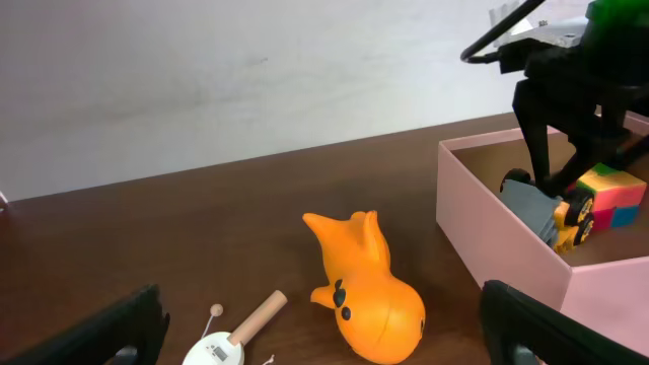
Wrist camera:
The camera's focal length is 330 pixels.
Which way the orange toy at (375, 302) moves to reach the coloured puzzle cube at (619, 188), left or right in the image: right.
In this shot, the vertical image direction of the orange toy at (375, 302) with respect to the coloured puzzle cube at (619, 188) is down.
